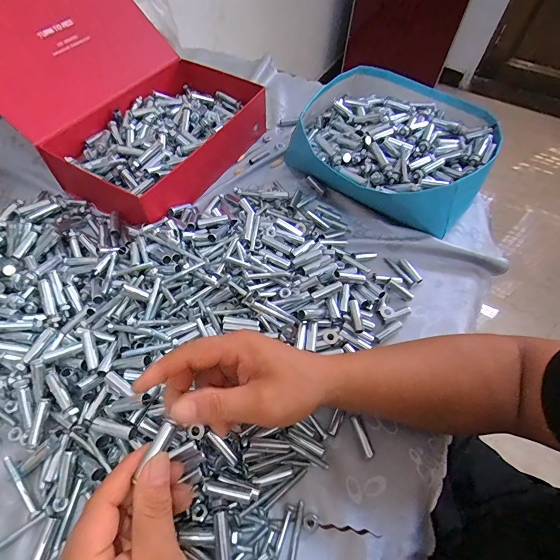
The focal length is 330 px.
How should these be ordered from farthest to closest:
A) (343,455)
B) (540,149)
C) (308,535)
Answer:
(540,149), (343,455), (308,535)

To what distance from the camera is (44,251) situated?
1.360ft

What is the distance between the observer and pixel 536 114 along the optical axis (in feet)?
6.373

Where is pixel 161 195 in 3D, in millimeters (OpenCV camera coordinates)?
(-156, -111, 438)

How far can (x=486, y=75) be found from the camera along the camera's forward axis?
211.3 centimetres

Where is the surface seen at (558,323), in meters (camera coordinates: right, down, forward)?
(1.124, 0.177, 1.349)

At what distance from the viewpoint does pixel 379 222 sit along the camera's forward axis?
1.619 ft

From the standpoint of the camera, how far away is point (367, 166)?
44.3 cm

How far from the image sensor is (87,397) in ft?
1.073

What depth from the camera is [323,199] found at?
53.5 cm

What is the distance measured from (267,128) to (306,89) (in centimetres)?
17.7

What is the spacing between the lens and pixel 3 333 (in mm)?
355

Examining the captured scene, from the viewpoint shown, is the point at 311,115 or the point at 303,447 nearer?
the point at 303,447

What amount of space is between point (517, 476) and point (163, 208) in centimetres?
63.3

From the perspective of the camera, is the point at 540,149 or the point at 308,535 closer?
the point at 308,535

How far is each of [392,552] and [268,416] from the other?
18.5 centimetres

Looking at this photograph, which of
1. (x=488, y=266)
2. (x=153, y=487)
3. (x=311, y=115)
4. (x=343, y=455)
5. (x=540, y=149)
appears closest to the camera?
(x=153, y=487)

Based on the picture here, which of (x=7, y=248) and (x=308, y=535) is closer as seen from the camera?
(x=308, y=535)

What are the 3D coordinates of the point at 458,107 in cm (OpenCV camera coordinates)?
(29.3, -28.2, 54.7)

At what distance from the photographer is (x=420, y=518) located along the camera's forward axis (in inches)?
12.21

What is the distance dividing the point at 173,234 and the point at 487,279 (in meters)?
0.430

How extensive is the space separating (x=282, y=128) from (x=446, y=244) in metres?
0.352

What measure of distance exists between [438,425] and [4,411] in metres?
0.430
